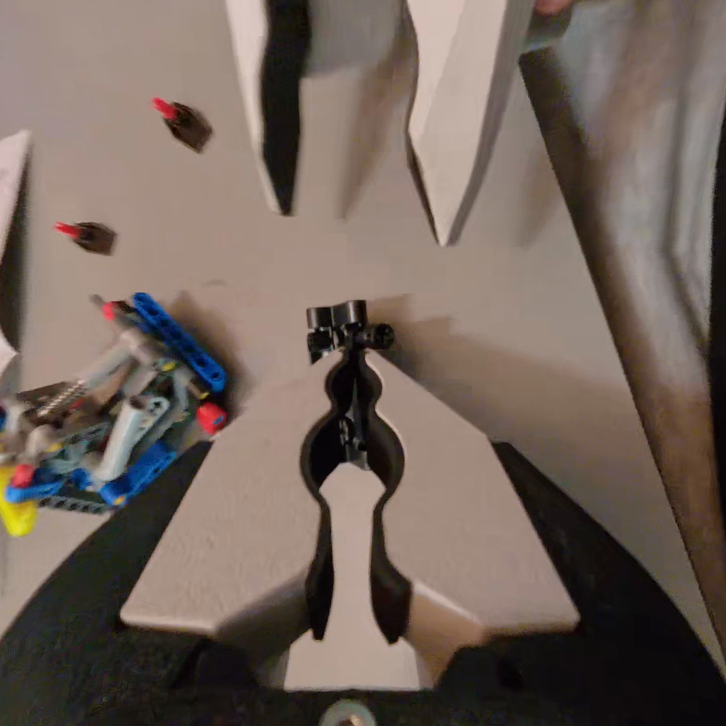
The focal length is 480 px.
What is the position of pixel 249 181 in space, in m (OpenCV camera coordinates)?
(-0.050, -0.077, 0.212)

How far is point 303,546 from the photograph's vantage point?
0.237 feet

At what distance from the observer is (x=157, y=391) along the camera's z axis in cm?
19.1

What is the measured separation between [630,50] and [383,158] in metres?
0.08

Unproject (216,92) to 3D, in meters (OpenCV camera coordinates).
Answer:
(-0.067, -0.121, 0.226)

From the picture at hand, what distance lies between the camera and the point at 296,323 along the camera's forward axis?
0.635 feet

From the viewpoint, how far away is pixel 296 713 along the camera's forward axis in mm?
48

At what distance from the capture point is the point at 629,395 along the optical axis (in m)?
0.14

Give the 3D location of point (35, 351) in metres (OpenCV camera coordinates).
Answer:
(-0.181, -0.005, 0.259)

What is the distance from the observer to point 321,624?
0.252ft

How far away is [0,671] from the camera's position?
5.4cm

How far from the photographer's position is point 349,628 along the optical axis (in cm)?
16.7

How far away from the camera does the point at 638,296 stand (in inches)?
6.02

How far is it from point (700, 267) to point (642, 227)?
2.1cm
